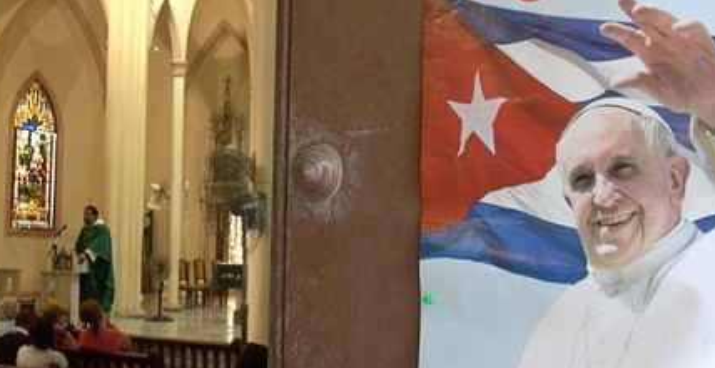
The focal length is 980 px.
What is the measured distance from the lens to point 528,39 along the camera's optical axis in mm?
1232

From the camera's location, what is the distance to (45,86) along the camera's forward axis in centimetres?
2015

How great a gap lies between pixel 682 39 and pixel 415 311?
0.48 metres

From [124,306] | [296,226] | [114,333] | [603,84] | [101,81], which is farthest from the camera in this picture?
[101,81]

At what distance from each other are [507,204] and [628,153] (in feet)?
0.56

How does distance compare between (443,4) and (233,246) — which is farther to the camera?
(233,246)

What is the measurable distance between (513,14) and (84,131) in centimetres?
2072

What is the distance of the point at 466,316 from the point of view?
1.26 m

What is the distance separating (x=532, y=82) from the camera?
47.9 inches

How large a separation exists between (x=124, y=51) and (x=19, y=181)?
5337 millimetres

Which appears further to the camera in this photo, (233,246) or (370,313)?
(233,246)

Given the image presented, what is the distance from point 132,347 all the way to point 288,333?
287 inches

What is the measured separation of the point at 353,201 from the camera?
1325 millimetres

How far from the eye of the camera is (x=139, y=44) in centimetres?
1582

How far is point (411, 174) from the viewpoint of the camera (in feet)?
4.25

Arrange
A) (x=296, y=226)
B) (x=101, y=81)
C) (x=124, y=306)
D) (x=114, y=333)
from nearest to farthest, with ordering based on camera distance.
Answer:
(x=296, y=226) < (x=114, y=333) < (x=124, y=306) < (x=101, y=81)

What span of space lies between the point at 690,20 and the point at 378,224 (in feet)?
1.55

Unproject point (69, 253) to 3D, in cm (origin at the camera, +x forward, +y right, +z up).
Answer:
(1907, -560, -135)

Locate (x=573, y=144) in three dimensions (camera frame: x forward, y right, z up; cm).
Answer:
(117, 26, 5)

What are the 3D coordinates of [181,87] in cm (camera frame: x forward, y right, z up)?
(1945, -349, 190)

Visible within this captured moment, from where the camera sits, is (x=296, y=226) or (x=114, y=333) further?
(x=114, y=333)

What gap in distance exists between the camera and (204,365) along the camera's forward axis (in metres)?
7.26

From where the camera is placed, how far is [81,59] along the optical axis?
20703 mm
